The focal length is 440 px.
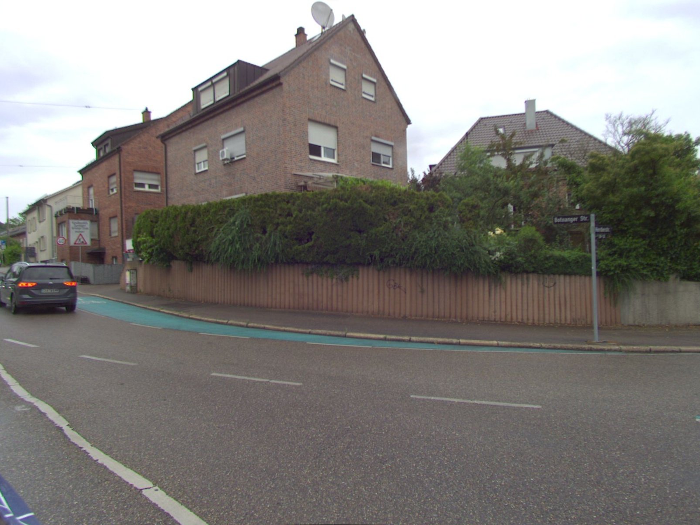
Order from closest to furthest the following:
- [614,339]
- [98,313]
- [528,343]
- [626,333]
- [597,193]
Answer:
[528,343] < [614,339] < [626,333] < [597,193] < [98,313]

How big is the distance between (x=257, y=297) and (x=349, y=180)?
5.56 metres

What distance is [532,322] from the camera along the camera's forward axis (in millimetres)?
13960

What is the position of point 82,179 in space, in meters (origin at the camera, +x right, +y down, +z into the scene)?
(-21.83, -6.58, 34.89)

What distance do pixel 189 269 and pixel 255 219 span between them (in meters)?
4.60

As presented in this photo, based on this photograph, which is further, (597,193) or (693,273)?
(693,273)

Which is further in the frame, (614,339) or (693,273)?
(693,273)

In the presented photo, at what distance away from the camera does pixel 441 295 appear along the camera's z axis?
46.0ft

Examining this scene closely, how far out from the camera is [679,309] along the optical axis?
14834mm

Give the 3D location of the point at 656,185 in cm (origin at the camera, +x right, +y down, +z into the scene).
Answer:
(893, -217, 1302)

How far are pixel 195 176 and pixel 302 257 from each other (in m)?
10.6

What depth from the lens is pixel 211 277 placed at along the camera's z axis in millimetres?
16852

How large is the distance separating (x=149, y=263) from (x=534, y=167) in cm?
2270

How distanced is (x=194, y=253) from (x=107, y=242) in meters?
17.8

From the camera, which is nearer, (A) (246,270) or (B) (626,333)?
(B) (626,333)

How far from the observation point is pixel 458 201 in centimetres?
1605

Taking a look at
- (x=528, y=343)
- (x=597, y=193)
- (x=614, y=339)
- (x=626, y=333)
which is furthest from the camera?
(x=597, y=193)

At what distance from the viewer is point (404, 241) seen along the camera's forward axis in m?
13.8

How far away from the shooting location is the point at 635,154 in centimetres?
1296

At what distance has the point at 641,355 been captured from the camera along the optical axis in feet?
30.7

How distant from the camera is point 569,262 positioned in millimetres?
13982

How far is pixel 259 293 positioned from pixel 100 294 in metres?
11.1

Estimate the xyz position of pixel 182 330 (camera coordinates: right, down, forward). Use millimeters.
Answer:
(-4473, 1751, 11475)
